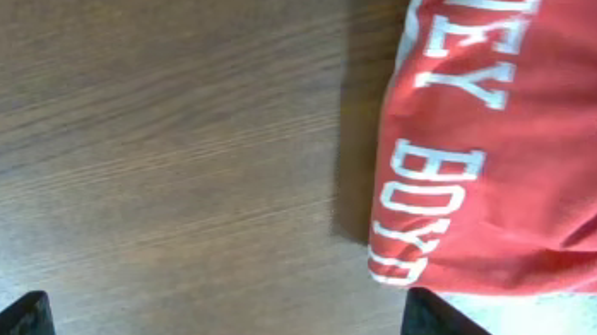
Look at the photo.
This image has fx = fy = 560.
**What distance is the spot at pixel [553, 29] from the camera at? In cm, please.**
26.1

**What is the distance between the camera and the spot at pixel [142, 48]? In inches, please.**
10.5

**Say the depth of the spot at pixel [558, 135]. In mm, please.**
280

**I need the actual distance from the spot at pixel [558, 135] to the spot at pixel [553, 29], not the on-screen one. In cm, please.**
5.1

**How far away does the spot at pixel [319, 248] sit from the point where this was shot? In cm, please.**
33.8

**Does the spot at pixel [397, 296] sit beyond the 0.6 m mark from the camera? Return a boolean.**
false

